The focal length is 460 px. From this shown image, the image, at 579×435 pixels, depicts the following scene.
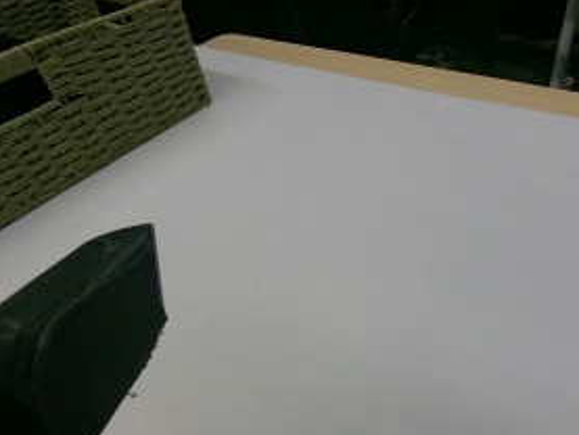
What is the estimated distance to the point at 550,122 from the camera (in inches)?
15.24

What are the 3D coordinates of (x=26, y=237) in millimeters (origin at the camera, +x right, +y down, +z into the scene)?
(-206, 15, 383)

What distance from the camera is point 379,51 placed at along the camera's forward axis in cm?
176.1

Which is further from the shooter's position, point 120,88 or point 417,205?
point 120,88

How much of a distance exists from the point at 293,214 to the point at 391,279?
9.8cm

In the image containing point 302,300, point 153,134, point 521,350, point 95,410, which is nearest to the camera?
point 95,410

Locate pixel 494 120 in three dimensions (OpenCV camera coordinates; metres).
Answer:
(0.191, -0.091, 0.403)

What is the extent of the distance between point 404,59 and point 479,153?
5.668ft

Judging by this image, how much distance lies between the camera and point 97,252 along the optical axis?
3.09 inches

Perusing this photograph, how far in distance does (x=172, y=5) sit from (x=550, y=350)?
1.417 ft

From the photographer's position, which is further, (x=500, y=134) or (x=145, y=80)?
(x=145, y=80)

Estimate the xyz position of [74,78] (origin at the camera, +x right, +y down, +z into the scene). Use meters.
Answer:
(-0.180, -0.117, 0.401)

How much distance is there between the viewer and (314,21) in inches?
66.18

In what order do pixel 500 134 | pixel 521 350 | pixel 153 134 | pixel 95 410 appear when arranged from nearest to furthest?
pixel 95 410 < pixel 521 350 < pixel 500 134 < pixel 153 134

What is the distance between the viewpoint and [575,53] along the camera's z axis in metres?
1.780

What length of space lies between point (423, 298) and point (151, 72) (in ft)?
1.104

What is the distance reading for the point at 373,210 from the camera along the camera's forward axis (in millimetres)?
340

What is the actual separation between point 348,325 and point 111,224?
213mm

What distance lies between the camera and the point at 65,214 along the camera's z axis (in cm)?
39.7

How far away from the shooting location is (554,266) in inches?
10.68

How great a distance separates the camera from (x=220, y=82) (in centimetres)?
55.1

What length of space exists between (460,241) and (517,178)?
0.280 feet

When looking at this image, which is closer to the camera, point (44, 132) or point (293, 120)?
point (44, 132)
